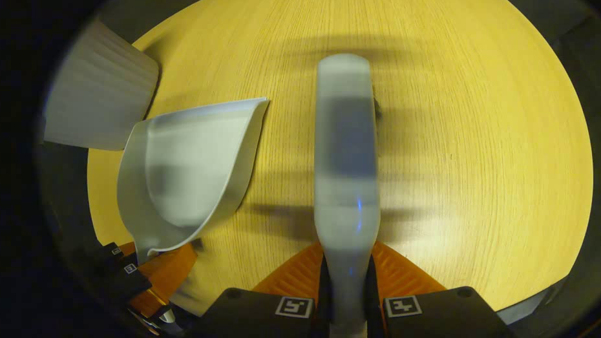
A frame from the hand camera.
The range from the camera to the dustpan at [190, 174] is 21.4 centimeters.
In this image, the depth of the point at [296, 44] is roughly 19.4 centimeters.
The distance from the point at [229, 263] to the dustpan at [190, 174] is 11.6 centimeters.
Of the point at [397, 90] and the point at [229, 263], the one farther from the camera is the point at [229, 263].
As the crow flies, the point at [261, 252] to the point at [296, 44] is 24.9 centimeters.
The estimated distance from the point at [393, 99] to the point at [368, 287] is 16.5 centimeters.
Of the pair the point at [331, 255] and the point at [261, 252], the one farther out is the point at [261, 252].
